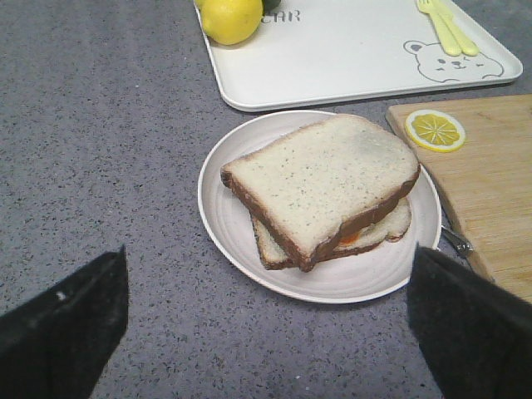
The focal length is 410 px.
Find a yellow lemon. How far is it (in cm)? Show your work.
Position in the image: (229, 21)
Endpoints: (201, 22), (259, 22)
Apparent span = 259 - 201 = 58 px
Actual span ~ 7.1 cm
Depth = focal length * actual span / apparent span = 410 * 7.1 / 58 = 50.2 cm
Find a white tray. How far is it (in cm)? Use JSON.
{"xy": [318, 51], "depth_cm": 51.8}
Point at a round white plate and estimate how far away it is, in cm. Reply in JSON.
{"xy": [366, 276], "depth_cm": 31.0}
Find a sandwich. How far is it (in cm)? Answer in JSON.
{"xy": [329, 179], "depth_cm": 31.0}
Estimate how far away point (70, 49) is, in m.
0.49
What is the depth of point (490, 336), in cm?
7.5
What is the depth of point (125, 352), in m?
0.27
